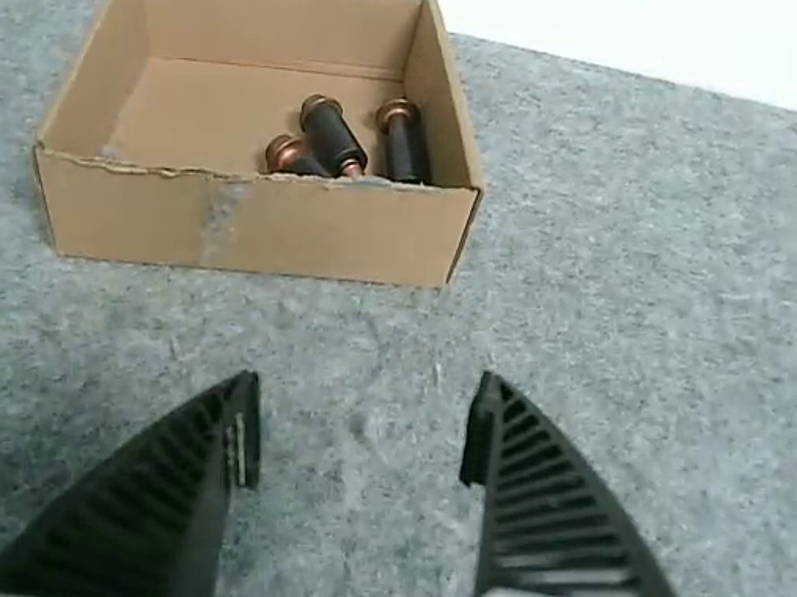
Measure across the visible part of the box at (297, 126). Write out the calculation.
Real size: about 15.0 cm
Endpoints: (52, 106), (474, 141)
Apparent size = sqrt((474 - 52)^2 + (141 - 106)^2) = 423 px
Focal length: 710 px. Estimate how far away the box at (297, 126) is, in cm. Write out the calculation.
Depth = focal length * real size / apparent size = 710 * 15.0 / 423 = 25.2 cm
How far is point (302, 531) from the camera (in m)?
0.200
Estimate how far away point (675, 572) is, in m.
0.204
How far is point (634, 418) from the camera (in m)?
0.240
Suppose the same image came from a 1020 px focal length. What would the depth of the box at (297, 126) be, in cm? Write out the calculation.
Depth = focal length * real size / apparent size = 1020 * 15.0 / 423 = 36.2 cm
